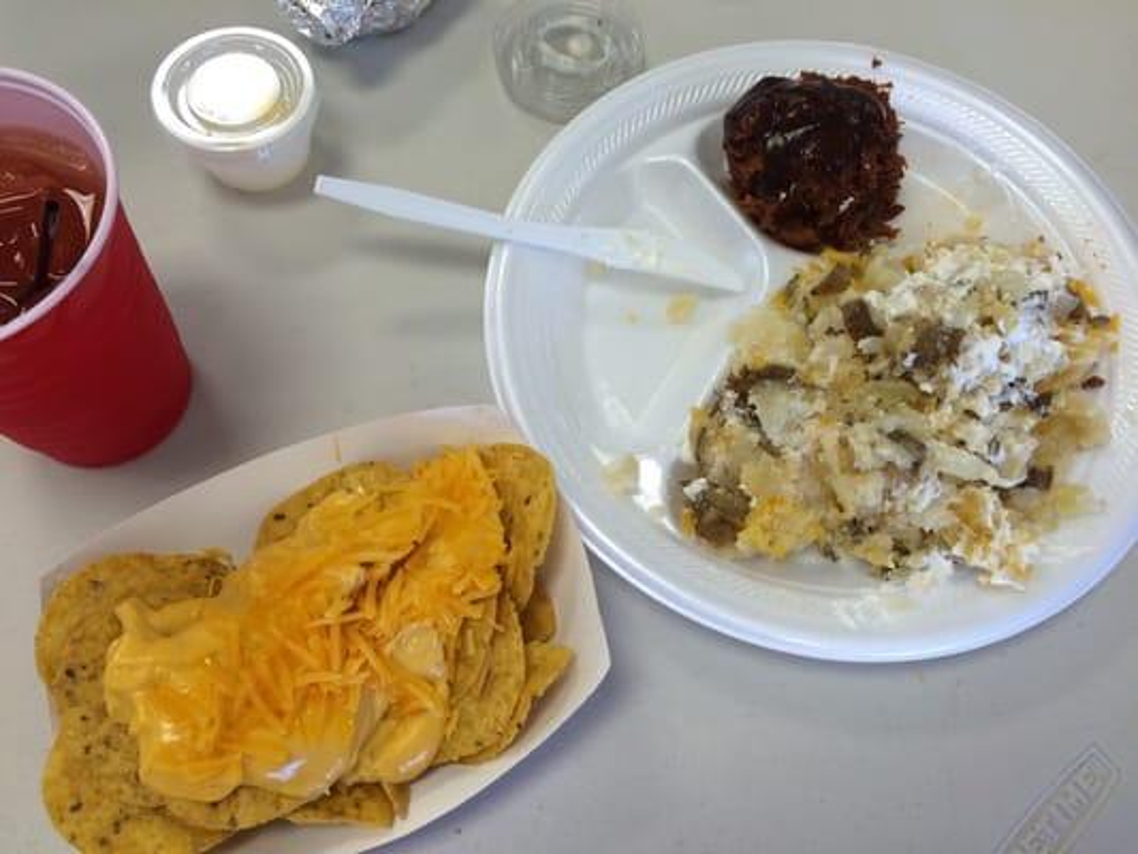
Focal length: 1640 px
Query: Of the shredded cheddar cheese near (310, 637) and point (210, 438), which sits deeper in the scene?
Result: Point (210, 438)
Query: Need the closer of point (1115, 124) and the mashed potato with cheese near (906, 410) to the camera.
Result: The mashed potato with cheese near (906, 410)
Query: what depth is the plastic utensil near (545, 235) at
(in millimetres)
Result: 618 millimetres
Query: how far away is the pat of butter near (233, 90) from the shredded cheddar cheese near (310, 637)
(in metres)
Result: 0.22 metres
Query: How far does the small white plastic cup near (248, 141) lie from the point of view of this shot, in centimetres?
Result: 61 centimetres
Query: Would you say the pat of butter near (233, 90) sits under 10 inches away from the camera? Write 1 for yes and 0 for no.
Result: 0
